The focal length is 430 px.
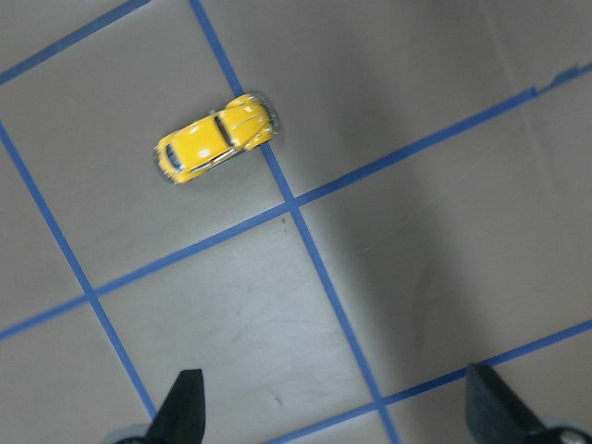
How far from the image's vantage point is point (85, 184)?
0.45 metres

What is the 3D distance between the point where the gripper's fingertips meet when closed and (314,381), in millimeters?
332

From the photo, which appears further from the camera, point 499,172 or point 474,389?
point 499,172

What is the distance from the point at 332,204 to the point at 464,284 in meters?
0.16

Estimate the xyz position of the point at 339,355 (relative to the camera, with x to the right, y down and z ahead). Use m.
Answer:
(0.044, 0.143, 0.465)

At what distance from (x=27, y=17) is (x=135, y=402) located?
0.42 meters

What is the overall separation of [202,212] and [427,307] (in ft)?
0.84

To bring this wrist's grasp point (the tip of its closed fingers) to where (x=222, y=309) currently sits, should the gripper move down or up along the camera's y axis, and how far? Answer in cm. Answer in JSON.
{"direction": "down", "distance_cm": 3.5}

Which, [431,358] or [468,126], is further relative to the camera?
[431,358]

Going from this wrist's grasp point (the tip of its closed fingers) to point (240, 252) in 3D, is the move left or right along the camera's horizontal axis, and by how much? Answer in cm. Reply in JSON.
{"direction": "left", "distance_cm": 7.4}

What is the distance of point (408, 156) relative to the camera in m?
0.42

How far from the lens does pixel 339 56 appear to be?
1.348 feet

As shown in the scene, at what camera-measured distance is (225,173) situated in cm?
43.8

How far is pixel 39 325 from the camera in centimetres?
47.7

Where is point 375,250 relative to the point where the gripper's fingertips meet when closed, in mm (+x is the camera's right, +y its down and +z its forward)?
(66, -30, 282)

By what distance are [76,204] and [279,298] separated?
0.24 metres

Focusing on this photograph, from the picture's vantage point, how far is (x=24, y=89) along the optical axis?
0.43 m

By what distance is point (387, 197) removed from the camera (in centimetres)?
43.2

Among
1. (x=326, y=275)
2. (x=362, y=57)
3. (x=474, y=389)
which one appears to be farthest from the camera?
(x=326, y=275)

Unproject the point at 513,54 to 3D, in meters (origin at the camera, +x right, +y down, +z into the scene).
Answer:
(0.202, -0.159, 0.401)

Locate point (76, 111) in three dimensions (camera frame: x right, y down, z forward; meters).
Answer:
(-0.225, -0.114, 0.434)

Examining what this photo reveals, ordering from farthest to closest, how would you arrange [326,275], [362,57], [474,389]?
1. [326,275]
2. [362,57]
3. [474,389]

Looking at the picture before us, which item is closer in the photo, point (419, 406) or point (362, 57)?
point (362, 57)

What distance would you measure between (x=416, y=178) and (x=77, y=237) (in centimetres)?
36.0

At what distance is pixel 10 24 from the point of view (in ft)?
1.38

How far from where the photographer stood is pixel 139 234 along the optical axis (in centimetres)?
45.3

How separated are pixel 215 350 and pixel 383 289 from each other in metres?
0.20
